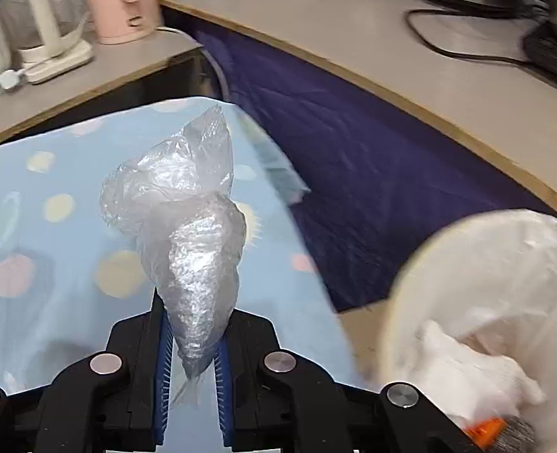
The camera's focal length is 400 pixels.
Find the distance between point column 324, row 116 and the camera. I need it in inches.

25.0 in

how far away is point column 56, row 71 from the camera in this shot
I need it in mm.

600 mm

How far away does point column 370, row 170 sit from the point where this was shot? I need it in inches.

24.4 in

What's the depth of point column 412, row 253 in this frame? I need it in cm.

63.9 cm

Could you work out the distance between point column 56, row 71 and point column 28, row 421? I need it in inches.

28.3 in

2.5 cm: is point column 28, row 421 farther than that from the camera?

Yes

